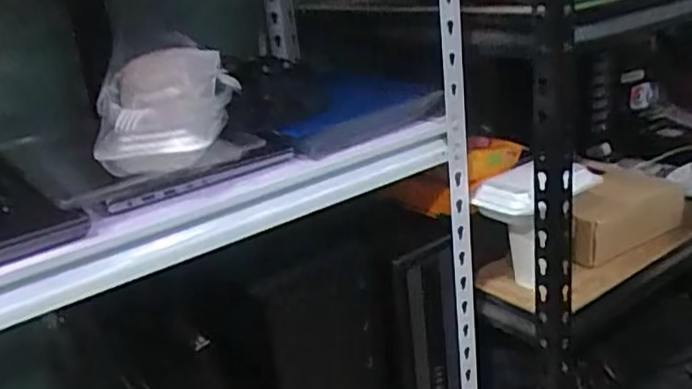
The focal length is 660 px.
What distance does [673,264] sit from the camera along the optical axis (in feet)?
3.295

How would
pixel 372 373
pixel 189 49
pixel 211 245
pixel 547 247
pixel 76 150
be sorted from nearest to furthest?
pixel 211 245 → pixel 189 49 → pixel 547 247 → pixel 372 373 → pixel 76 150

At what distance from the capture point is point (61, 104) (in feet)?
3.627

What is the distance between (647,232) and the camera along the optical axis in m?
0.997

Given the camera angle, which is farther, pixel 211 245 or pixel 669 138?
pixel 669 138

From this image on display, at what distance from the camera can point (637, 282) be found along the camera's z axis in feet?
3.194

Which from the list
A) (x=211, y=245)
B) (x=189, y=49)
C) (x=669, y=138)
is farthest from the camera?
(x=669, y=138)

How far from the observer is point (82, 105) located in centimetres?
105.3

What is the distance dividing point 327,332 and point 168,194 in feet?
1.041

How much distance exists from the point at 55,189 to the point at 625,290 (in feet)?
2.523

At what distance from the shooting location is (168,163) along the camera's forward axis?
65.3cm

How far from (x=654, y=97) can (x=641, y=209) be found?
0.709 meters

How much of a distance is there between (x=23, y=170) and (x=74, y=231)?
184 millimetres

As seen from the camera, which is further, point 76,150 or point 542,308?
point 76,150

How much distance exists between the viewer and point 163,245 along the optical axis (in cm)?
63.9

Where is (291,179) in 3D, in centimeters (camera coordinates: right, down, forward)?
(-5.9, -1.7, 72.0)

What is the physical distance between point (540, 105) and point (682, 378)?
23.59 inches

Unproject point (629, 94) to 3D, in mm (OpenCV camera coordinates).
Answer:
(685, -241, 1590)

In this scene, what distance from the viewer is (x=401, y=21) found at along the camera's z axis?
3.049 feet

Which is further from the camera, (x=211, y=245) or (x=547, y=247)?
(x=547, y=247)

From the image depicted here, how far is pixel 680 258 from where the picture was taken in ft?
3.298

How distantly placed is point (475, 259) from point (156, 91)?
575 mm

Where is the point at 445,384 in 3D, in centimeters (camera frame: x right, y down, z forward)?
(14.2, 27.3, 94.7)
